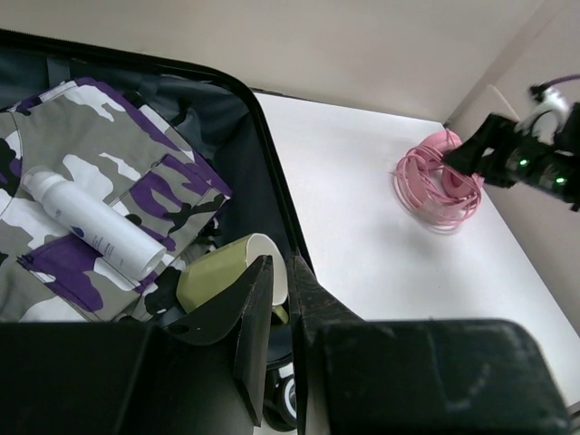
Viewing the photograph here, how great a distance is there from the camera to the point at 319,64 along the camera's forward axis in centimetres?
73.3

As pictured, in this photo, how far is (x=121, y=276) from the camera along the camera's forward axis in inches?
14.42

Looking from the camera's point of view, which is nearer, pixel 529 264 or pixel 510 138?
pixel 510 138

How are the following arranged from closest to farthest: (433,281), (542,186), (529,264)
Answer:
(542,186), (433,281), (529,264)

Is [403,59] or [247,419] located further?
[403,59]

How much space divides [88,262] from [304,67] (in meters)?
0.57

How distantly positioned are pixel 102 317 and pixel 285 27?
0.57m

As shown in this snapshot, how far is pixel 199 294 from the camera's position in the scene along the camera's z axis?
1.238ft

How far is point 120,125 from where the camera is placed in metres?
0.44

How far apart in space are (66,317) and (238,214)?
23.6cm

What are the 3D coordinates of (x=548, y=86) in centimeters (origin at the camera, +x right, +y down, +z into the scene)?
(35.5, -18.9, 48.7)

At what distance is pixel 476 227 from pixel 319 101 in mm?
449

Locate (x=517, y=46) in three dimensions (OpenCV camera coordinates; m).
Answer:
(0.534, -0.417, 0.830)

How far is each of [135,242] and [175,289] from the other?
7.7 cm

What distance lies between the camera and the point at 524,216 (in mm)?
831

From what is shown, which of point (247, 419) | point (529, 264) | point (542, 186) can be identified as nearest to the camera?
point (247, 419)

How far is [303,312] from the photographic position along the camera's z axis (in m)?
0.09

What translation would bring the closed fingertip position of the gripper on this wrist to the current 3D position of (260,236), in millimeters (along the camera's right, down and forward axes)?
(-29, -2, 239)

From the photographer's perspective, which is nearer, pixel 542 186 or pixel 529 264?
pixel 542 186

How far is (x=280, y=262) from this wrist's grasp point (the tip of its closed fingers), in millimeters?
253

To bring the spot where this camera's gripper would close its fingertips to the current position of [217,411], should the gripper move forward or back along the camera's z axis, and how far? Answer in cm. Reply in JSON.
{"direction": "back", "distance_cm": 8.4}

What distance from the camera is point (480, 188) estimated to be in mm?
730

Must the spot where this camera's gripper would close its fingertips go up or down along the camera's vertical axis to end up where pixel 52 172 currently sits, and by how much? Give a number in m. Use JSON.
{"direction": "up", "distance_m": 0.068}

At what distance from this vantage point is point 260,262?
0.13 metres

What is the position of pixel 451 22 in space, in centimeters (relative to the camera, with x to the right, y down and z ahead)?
(33.3, -41.9, 73.4)

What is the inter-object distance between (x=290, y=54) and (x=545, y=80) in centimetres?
58.3

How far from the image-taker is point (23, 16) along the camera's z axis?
520 millimetres
